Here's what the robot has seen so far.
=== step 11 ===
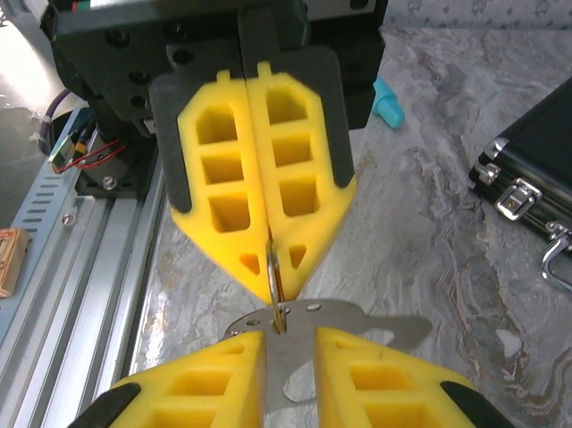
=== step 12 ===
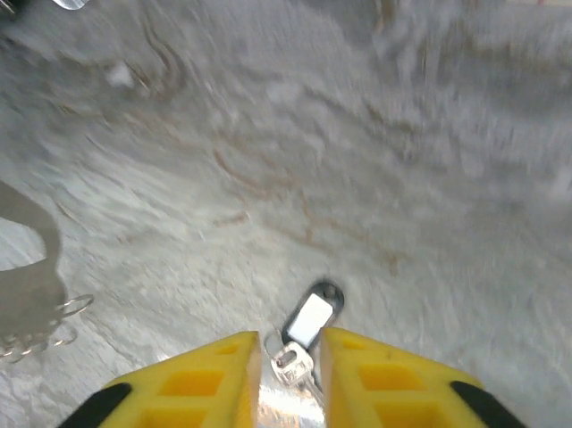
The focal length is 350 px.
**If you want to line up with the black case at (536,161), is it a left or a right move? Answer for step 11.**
The black case at (536,161)? right.

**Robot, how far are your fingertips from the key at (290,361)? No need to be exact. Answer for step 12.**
It's 12 cm.

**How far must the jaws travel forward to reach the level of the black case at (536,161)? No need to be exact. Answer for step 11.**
Roughly 23 cm.

